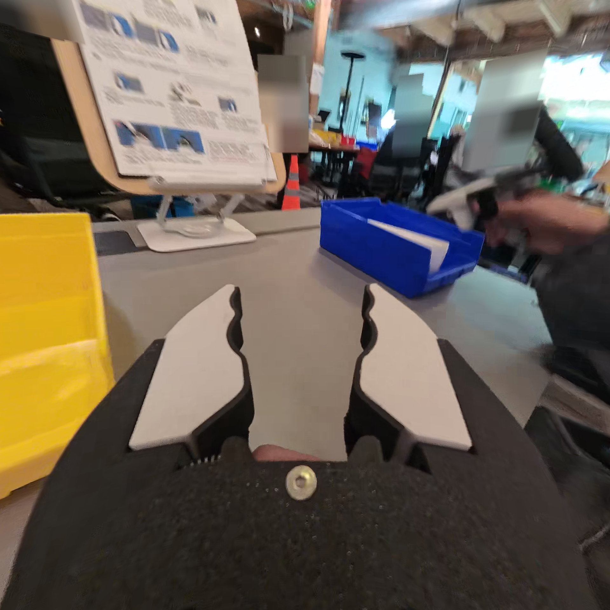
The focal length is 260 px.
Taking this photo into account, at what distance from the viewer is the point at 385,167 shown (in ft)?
9.50

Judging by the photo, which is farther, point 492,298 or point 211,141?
point 492,298

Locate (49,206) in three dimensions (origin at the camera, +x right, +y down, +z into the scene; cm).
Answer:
(-180.2, -69.3, 180.4)

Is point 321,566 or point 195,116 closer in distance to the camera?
point 321,566

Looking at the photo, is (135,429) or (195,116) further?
(195,116)

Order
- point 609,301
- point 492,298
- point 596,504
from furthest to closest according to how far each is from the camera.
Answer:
point 492,298, point 609,301, point 596,504

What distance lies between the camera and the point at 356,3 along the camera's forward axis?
4.18 meters

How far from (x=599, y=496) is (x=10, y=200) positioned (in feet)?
8.05

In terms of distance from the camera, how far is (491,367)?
34.9 cm

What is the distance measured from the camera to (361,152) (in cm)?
289.8

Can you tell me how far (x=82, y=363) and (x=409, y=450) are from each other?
0.33 metres

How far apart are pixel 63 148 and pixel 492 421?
186.2 centimetres

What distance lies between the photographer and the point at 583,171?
0.33m

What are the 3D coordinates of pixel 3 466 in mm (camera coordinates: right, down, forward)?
(-171, 92, 145)

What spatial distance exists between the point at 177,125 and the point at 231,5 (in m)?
0.29

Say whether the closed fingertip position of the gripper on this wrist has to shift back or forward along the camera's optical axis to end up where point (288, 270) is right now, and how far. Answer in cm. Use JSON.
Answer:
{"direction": "forward", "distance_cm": 35.6}

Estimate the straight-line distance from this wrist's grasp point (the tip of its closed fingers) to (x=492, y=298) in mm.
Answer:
542

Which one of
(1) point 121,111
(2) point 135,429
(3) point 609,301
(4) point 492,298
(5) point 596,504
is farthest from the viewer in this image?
(4) point 492,298

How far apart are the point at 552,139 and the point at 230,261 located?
0.51m

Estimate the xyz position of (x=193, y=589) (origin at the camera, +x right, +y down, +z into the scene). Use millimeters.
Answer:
(-16, 42, 38)

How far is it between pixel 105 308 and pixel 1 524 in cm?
23.3

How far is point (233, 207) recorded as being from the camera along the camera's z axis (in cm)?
58.6

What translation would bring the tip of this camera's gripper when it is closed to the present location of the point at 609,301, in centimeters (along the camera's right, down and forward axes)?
(35.9, 0.6, 15.7)

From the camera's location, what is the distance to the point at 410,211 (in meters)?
0.62

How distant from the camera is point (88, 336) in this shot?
0.968 feet

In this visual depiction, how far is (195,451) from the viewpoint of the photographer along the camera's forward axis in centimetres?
6.2

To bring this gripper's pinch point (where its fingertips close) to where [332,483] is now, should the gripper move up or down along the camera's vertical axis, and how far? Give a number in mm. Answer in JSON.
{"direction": "down", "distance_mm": 44}
